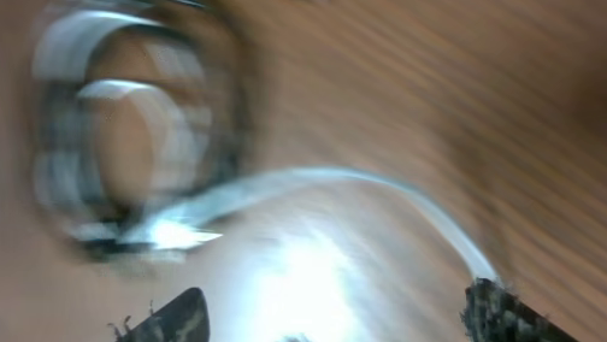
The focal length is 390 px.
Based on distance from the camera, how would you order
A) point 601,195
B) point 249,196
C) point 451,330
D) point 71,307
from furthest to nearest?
point 71,307, point 249,196, point 451,330, point 601,195

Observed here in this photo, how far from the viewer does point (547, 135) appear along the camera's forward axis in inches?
5.68

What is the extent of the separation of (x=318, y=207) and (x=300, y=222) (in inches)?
0.48

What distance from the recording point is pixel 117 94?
0.770ft

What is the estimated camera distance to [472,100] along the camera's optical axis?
0.155 meters

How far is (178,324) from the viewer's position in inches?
3.25

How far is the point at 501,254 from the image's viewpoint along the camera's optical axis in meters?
0.153

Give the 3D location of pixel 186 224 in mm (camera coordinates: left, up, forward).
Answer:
(65, -30, 220)

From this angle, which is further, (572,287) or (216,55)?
(216,55)

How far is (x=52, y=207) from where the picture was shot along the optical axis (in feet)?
0.873

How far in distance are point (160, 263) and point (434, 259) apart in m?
0.154

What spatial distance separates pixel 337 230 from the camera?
0.599 feet

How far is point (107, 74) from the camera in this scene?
0.776 feet

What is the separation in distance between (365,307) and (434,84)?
10.5 cm

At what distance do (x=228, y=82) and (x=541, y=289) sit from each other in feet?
0.559

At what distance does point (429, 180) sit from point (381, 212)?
0.085 ft

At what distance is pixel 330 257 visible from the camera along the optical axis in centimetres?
18.5

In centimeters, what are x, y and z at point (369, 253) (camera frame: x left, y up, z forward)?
(-3.0, -3.8, 17.7)

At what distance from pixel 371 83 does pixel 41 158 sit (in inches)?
8.86

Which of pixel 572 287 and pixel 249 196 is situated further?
pixel 249 196

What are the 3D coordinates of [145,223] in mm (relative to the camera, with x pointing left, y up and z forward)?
(92, -31, 233)

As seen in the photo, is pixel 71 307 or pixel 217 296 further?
pixel 71 307

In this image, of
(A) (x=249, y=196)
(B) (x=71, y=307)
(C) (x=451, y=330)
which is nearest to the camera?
(C) (x=451, y=330)
